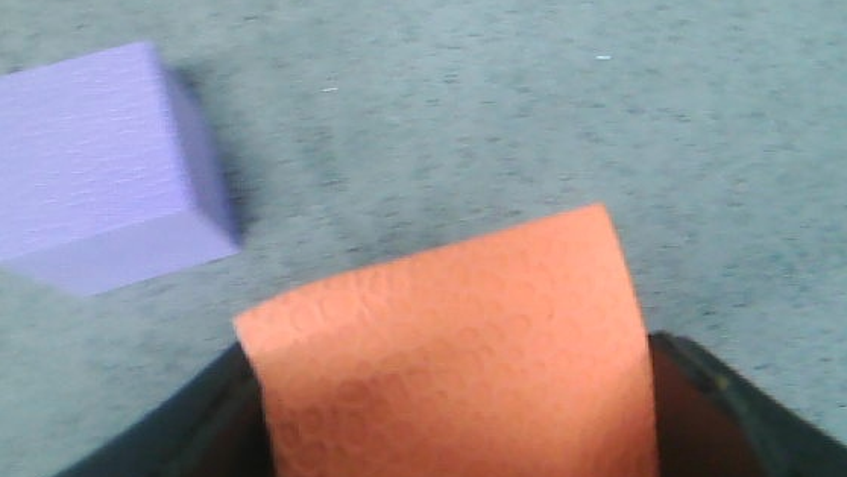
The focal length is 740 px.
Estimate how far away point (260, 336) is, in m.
0.105
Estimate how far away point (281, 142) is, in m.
0.298
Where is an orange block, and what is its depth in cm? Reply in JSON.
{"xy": [457, 391], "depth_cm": 10.6}
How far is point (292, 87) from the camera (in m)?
0.305
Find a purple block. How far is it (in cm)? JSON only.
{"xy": [103, 196], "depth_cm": 22.8}
